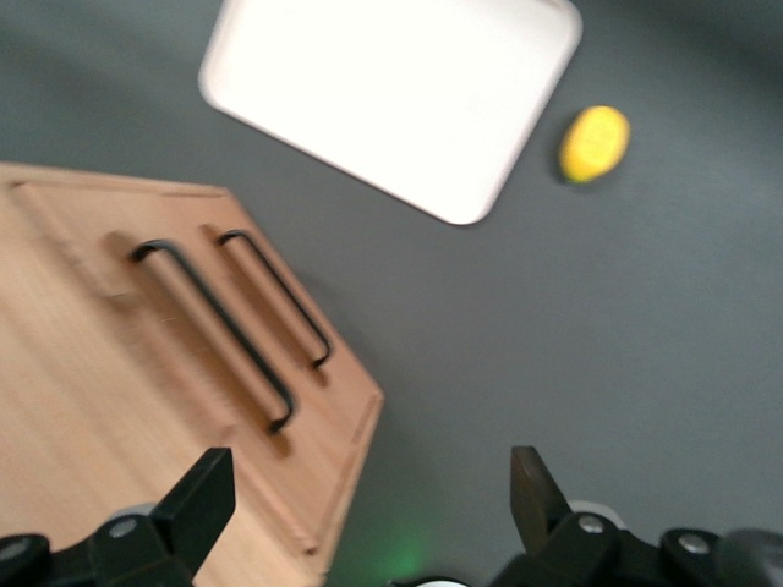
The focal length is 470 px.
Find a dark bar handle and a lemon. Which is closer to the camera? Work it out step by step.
Dark bar handle: pixel (164, 245), depth ~ 33.3 cm
Lemon: pixel (593, 146), depth ~ 50.2 cm
Comparison: 33.3 < 50.2
Answer: dark bar handle
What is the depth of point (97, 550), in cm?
9.0
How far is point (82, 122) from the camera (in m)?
0.602
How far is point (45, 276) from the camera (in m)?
0.281
